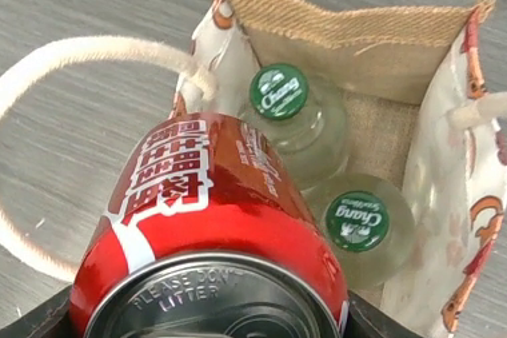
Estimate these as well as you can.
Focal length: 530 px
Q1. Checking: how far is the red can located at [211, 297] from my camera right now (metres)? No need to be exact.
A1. roughly 0.11 metres

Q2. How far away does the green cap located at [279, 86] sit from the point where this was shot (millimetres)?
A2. roughly 235 millimetres

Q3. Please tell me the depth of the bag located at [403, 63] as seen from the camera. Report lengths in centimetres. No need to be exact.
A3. roughly 28 centimetres

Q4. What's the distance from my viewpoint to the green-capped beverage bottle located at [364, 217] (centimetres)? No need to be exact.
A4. roughly 22 centimetres

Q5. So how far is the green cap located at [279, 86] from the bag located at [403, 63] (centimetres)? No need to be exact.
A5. roughly 9 centimetres

